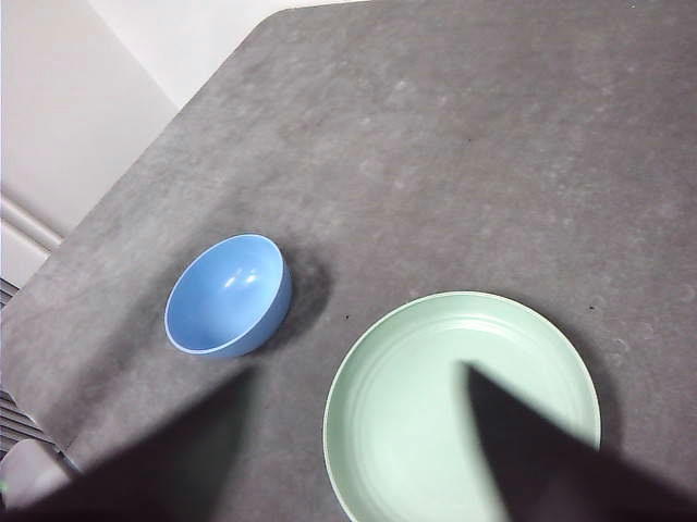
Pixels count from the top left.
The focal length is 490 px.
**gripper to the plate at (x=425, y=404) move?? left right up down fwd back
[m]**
0.052 m to the right, 0.172 m down and 0.212 m forward in the gripper frame.

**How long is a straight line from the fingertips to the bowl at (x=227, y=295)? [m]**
About 0.427 m from the bowl.

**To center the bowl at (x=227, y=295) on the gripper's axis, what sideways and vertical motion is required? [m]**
In the gripper's frame, pointing the fingers straight at the bowl at (x=227, y=295) calls for a shift of 0.140 m to the left and 0.154 m down.

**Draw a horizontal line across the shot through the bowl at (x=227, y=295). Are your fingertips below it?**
Yes.

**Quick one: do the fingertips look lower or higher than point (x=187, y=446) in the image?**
In the image, the fingertips appear higher than point (x=187, y=446).

